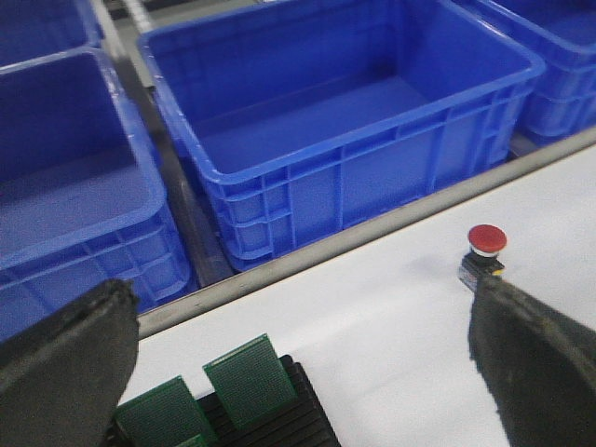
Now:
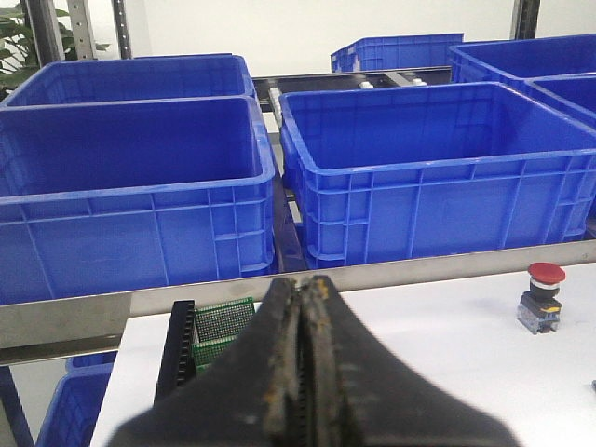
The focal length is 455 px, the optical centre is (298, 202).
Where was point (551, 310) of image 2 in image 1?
[494, 273]
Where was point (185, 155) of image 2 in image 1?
[35, 140]
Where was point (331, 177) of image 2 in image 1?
[240, 183]
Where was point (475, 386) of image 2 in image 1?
[434, 380]
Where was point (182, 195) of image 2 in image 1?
[49, 258]
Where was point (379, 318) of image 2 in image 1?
[322, 312]
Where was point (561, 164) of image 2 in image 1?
[485, 99]
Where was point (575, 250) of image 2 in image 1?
[499, 174]
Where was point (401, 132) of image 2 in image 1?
[298, 53]
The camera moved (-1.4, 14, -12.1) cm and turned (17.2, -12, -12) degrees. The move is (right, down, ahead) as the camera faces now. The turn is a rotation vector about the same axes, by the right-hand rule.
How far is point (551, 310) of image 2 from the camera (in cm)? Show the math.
Same point in image 1: (494, 273)
Lens distortion: small
With the camera's turn undone = (494, 273) rotated by (-17.2, 12, 12) degrees = (613, 509)
Disparity in y = 509 - 310 = 199 px
Pixels from centre = 509 - 202 = 307 px
Depth = (focal length * move down - pixels from centre * move ahead) / disparity = (455 * 14 - 307 * (-12.1)) / 199 = (6370 - (-3714.7)) / 199 = 10084.7 / 199 = 50.7 cm
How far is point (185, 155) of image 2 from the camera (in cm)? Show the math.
Same point in image 1: (35, 140)
Lens distortion: small
With the camera's turn undone = (35, 140) rotated by (-17.2, 12, 12) degrees = (155, 237)
Disparity in y = 237 - 155 = 82 px
Pixels from centre = 237 - 202 = 35 px
Depth = (focal length * move down - pixels from centre * move ahead) / disparity = (455 * 14 - 35 * (-12.1)) / 82 = (6370 - (-423.5)) / 82 = 6793.5 / 82 = 82.8 cm
